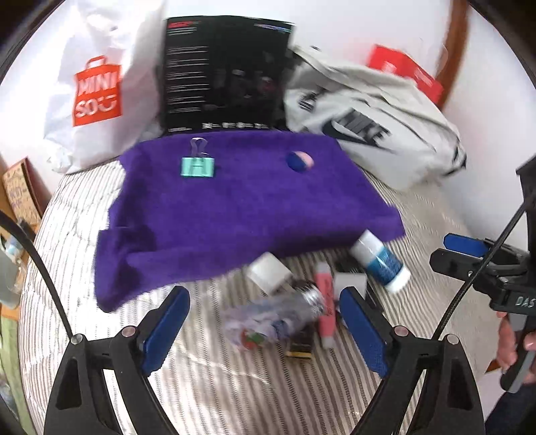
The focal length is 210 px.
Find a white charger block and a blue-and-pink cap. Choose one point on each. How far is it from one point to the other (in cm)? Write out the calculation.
White charger block: pixel (268, 273), depth ≈ 17.7 cm
Blue-and-pink cap: pixel (300, 160), depth ≈ 29.8 cm
Gap in the image plane ≈ 15.4 cm
Depth gap = 29.8 - 17.7 = 12.1 cm
Straight-line distance = √(gap in the image plane² + depth gap²) = √(15.4² + 12.1²) = 19.6 cm
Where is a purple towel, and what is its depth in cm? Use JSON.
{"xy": [234, 203], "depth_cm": 24.6}
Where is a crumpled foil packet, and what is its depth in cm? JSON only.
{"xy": [268, 323], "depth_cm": 13.9}
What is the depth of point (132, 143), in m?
0.271
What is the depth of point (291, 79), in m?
0.308
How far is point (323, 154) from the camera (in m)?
0.337
